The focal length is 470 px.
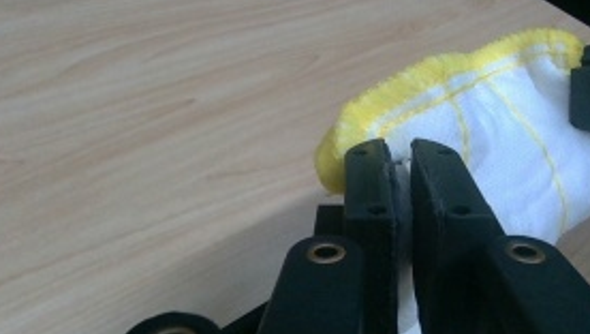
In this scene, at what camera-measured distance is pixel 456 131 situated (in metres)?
0.12

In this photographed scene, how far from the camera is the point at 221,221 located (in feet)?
0.76

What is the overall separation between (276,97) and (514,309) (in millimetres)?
250

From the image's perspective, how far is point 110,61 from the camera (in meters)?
0.30

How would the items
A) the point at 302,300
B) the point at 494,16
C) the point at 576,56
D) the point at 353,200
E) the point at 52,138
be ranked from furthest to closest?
the point at 494,16
the point at 52,138
the point at 576,56
the point at 353,200
the point at 302,300

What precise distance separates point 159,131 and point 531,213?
7.92 inches

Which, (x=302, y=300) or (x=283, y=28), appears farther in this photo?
(x=283, y=28)

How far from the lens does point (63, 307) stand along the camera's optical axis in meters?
0.20

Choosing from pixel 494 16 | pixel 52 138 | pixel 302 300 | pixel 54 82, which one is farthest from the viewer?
pixel 494 16

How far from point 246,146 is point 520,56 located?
160mm

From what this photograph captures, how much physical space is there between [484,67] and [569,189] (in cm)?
4.9

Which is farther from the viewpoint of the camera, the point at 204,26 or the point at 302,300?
the point at 204,26

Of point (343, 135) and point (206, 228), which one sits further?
point (206, 228)

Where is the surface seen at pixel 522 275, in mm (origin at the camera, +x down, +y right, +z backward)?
(15, 32, -62)

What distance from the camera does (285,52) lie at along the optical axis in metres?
0.33

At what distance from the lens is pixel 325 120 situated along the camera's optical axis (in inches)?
11.35

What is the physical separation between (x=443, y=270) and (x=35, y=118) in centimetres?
25.0

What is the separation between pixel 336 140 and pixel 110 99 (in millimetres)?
206

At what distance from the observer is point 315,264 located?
6.9cm

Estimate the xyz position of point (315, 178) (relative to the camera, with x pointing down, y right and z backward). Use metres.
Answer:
(0.006, 0.012, -0.255)

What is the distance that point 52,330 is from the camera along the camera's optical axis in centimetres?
19.0

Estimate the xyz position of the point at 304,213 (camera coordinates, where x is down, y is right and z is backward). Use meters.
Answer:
(0.023, 0.006, -0.238)

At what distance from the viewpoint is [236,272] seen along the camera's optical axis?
8.36 inches
